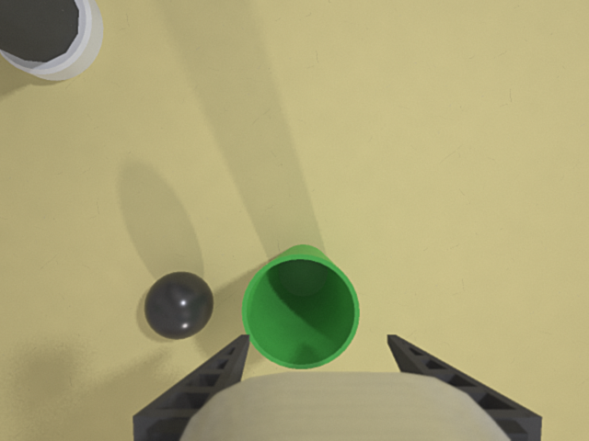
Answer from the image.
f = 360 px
**Give me the depth of the cup at (300, 309).**
29.9 centimeters

**Give me the depth of the ball at (179, 305).**
28.0 centimeters

**Give me the depth of the surface at (445, 158).**
31.6 centimeters

**Give me the depth of the surface at (368, 37).**
31.0 centimeters

**Give me the depth of the surface at (118, 88).**
32.2 centimeters

**Give me the depth of the surface at (287, 198).**
32.4 centimeters

**Say the depth of the surface at (183, 6).**
31.4 centimeters

